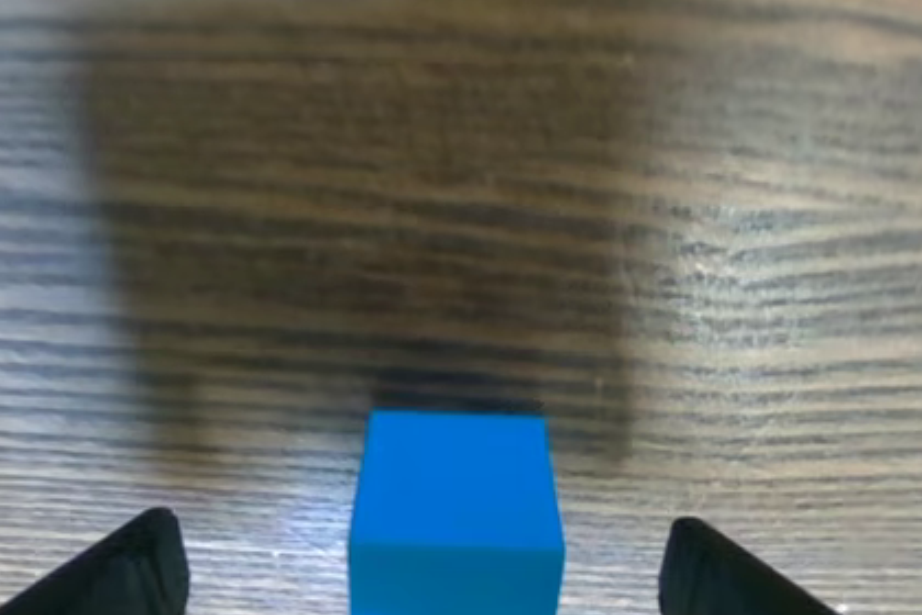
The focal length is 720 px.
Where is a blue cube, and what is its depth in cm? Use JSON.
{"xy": [457, 523], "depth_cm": 8.6}
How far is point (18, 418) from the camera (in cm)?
10.9
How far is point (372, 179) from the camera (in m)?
0.09
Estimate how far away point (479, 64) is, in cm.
8.3
